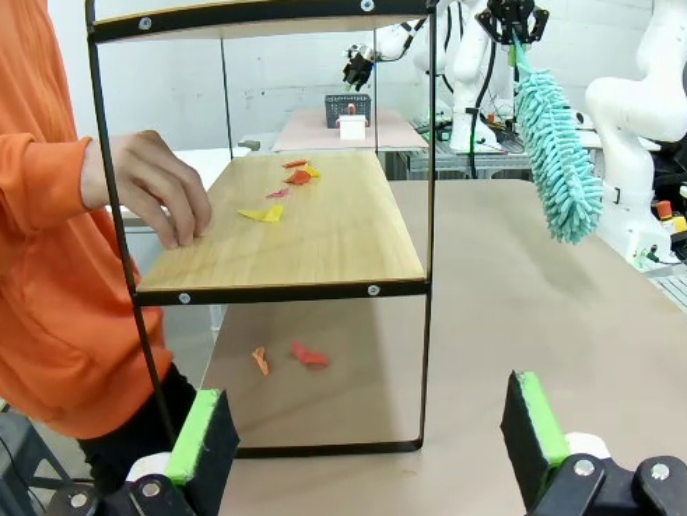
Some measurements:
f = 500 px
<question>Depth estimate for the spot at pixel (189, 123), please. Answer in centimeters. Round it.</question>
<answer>331</answer>
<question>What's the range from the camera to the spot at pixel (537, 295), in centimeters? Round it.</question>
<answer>63</answer>
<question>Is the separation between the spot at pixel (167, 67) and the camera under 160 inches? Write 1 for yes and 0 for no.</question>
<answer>1</answer>
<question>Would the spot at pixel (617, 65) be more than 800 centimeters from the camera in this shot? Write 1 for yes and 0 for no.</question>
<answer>0</answer>
